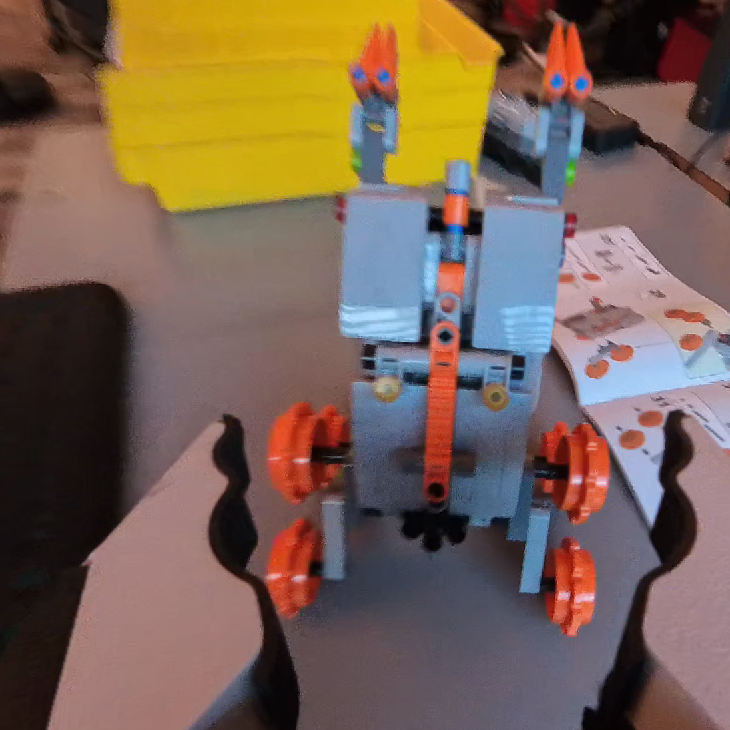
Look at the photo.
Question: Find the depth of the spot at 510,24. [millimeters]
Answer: 3509 millimeters

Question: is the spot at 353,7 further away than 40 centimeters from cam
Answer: Yes

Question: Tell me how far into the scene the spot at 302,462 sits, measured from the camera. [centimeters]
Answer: 20.3 centimeters

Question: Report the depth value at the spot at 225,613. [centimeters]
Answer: 7.6 centimeters

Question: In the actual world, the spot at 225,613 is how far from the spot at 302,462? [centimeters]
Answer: 12.7 centimeters

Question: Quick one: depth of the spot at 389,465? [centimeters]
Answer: 17.5 centimeters

